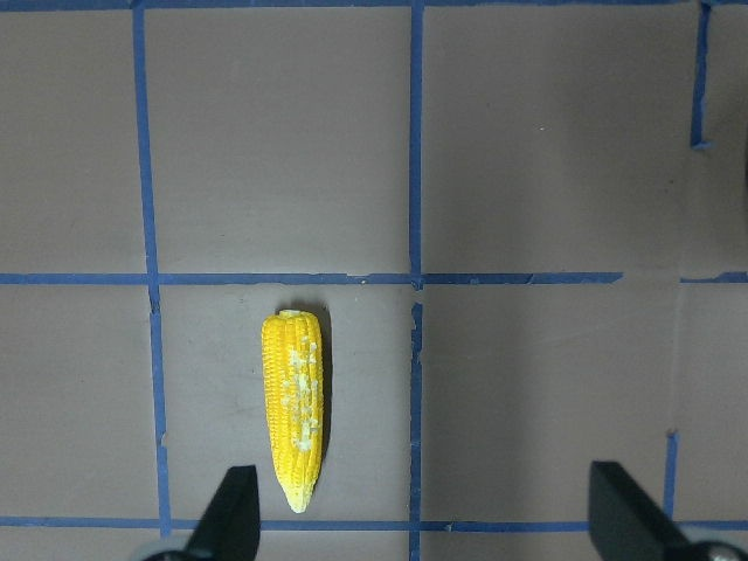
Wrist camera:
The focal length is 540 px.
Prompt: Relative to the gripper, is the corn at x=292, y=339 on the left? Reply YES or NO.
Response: YES

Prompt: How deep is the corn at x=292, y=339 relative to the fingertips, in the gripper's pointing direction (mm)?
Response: 290

